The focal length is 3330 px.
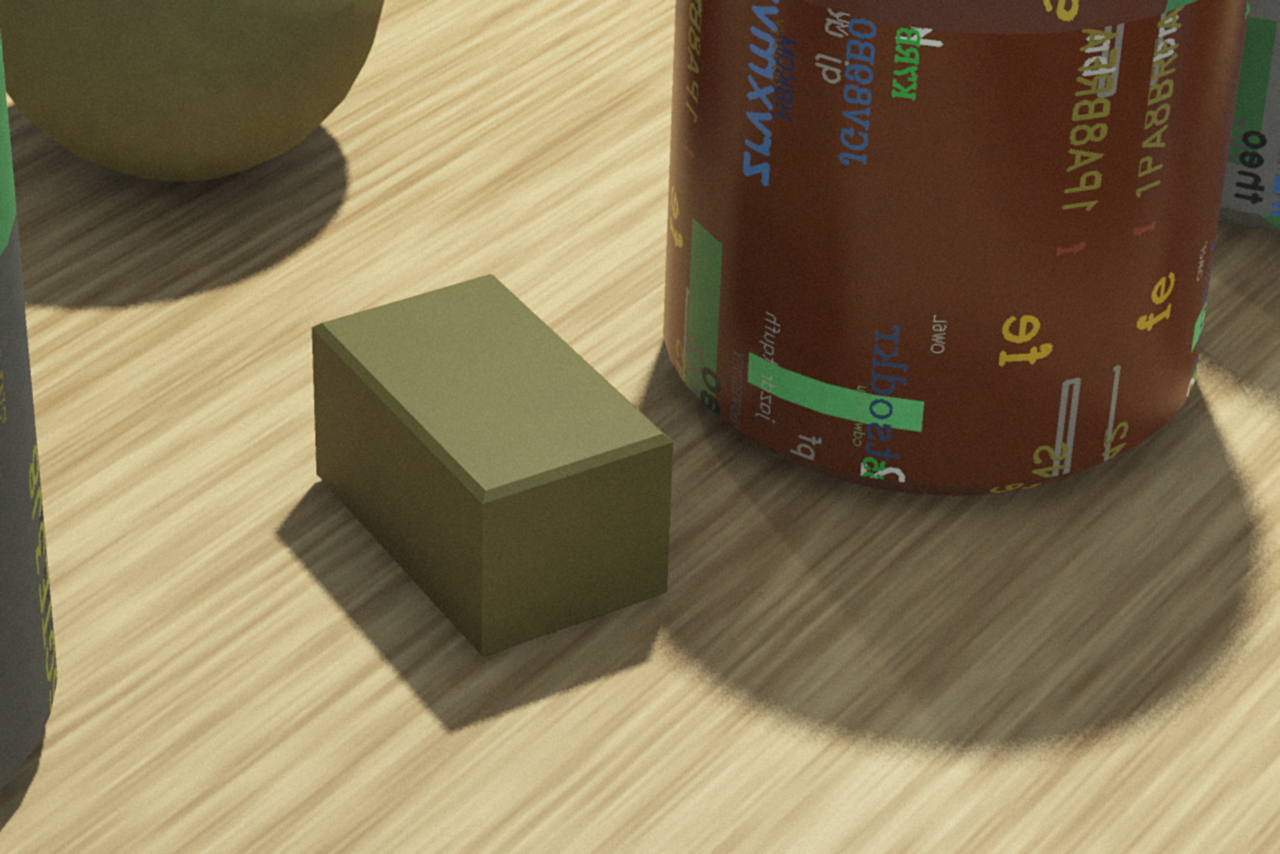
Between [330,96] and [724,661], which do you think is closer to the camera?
[724,661]

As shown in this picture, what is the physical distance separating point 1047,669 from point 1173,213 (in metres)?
0.066

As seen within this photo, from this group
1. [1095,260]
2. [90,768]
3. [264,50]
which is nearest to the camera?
[90,768]

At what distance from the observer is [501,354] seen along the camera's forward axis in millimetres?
455

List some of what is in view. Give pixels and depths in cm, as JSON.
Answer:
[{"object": "block", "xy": [491, 462], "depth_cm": 43.3}]

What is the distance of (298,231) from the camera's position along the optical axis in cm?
53.3

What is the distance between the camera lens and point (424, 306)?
1.523 ft

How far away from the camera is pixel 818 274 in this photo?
455 mm

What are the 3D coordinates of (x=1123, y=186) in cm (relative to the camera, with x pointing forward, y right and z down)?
(44.7, 6.5, -3.2)

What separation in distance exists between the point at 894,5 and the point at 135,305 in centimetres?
14.3

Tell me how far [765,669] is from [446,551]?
45mm

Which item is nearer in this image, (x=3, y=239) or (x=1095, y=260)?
(x=3, y=239)

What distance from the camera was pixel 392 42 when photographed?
0.587m

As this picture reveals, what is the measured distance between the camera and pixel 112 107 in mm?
511

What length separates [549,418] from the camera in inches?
17.40

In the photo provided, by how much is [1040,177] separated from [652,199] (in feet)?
0.377

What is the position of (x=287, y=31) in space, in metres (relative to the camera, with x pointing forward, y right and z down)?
(0.510, -0.054, -0.061)

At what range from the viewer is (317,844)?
1.348 ft
